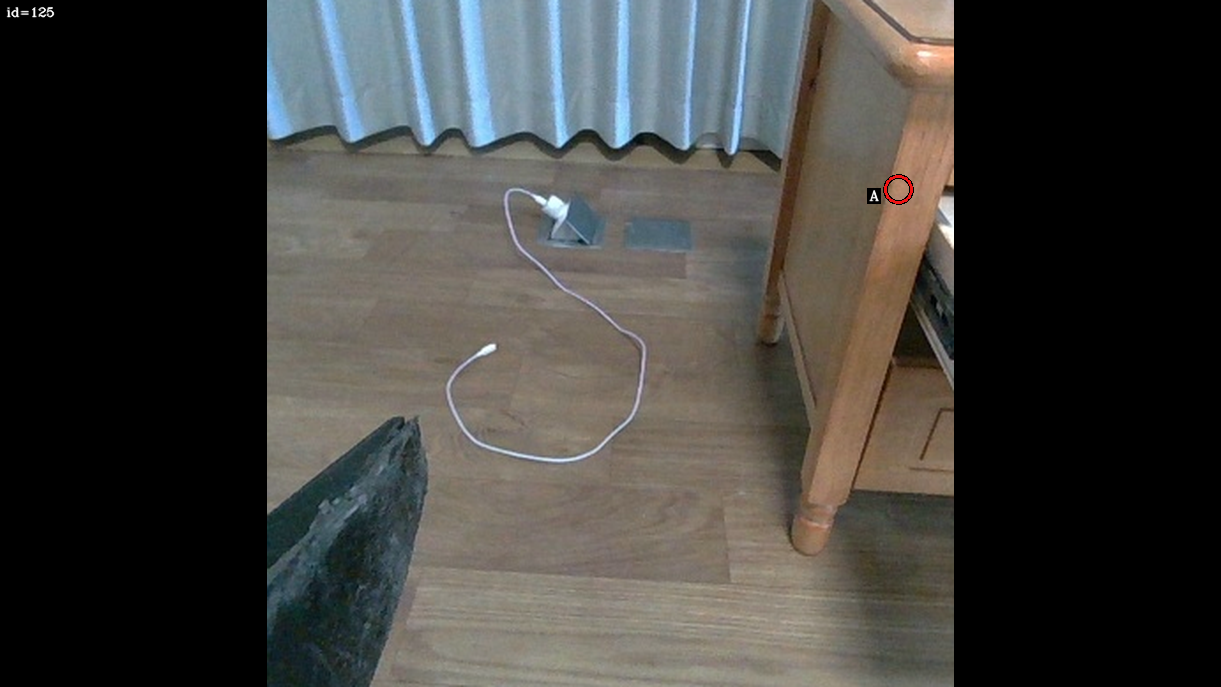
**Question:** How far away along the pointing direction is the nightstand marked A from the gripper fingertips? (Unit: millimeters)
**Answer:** 366 mm.

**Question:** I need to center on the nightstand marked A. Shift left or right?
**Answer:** Right.

